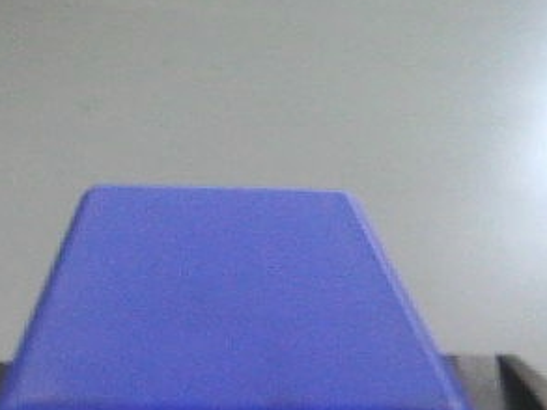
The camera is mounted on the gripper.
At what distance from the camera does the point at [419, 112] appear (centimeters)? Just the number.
185.5

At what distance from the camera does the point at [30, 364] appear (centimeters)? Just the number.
8.6

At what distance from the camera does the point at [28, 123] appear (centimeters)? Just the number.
174.1

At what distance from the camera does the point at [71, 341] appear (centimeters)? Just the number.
9.1

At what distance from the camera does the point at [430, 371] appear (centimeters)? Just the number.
9.0

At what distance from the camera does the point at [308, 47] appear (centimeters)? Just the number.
201.2

